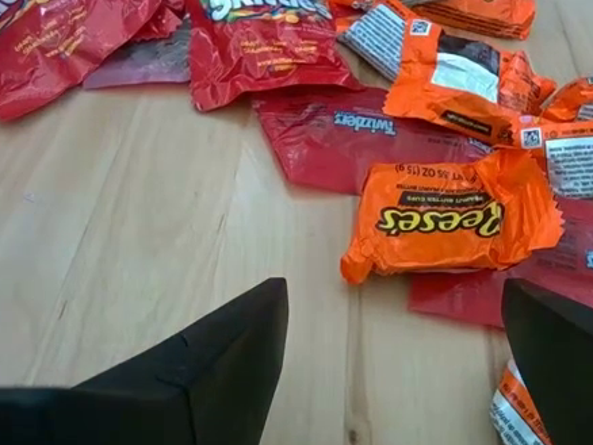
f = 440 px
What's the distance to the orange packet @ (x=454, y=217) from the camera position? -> ~6.0 in
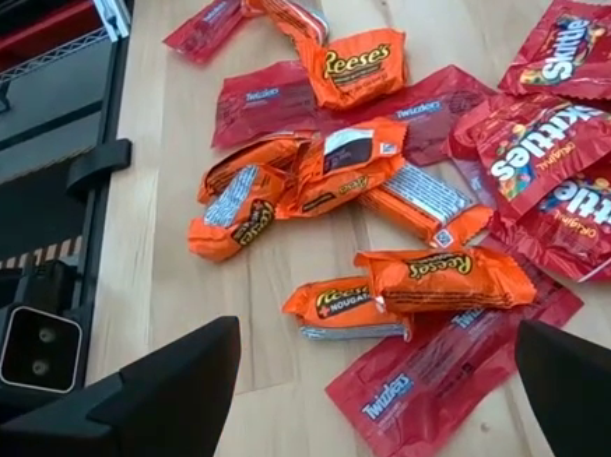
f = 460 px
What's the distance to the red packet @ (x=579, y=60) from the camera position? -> ~9.0 in
